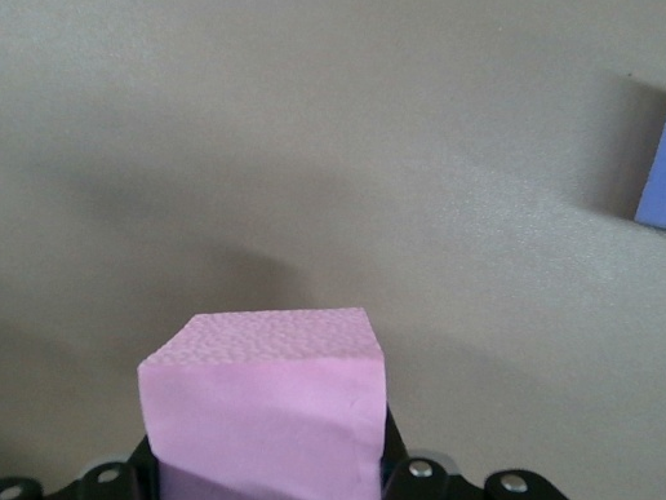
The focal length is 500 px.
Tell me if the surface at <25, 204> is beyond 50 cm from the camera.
no

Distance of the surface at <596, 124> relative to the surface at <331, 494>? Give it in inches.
That's roughly 7.9 in.

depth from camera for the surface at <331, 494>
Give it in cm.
Approximately 12.1 cm.

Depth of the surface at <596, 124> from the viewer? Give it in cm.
Estimated at 23.0 cm.

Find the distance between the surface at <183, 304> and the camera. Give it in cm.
Its depth is about 24.7 cm.

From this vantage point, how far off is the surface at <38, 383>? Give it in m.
The depth is 0.256 m.

